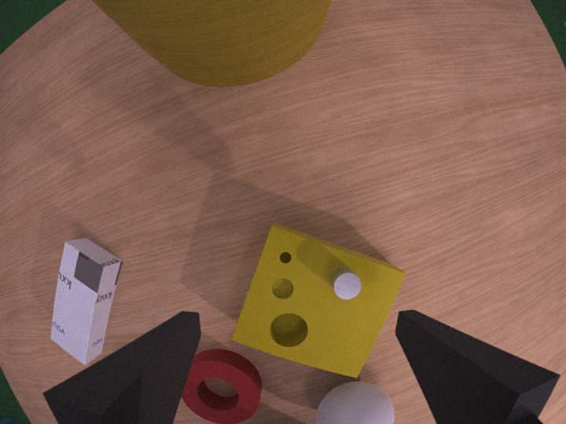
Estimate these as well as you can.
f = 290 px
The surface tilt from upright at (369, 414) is 43 degrees.
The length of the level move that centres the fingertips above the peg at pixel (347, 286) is 29 millimetres.
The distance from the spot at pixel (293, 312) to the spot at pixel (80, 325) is 166 millimetres.
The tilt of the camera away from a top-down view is 2 degrees.
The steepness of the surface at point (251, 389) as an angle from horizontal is 1 degree.
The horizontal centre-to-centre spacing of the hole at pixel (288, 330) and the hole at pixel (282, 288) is 28 millimetres.
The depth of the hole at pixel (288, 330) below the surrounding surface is 14 millimetres.
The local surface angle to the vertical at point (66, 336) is 90 degrees.
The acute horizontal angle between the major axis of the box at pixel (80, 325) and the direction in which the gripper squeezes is 67 degrees.
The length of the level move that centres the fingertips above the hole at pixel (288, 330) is 22 millimetres.
